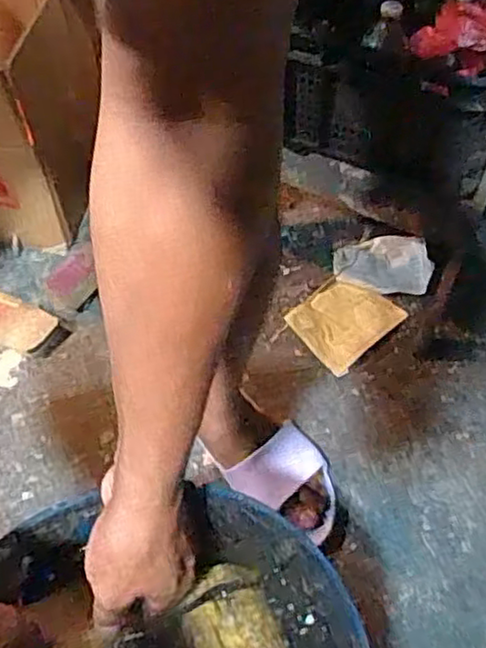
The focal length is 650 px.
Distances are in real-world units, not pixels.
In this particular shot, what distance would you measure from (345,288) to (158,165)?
73.8 cm

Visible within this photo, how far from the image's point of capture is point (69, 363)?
0.97 meters

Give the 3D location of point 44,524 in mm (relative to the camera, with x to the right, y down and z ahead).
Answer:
(-140, 143, 508)

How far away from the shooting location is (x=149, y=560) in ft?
1.43

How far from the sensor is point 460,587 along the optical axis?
2.456ft

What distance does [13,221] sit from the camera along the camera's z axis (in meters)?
1.05

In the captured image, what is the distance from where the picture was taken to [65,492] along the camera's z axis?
0.84 m

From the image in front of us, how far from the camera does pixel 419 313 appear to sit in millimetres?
975

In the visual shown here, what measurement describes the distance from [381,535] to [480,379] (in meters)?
0.29

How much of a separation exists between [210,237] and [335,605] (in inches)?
11.25

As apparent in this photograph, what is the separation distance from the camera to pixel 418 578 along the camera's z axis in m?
0.76

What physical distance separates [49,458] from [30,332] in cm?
20.9

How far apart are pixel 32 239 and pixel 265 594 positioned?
29.31 inches

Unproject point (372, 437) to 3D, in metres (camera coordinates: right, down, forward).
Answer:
(0.179, 0.151, 0.876)

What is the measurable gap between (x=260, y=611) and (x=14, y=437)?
49.6 cm

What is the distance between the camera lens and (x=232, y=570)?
0.54 metres

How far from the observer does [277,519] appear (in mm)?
492

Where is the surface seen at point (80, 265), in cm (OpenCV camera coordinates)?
(-25.5, -9.9, 109.1)
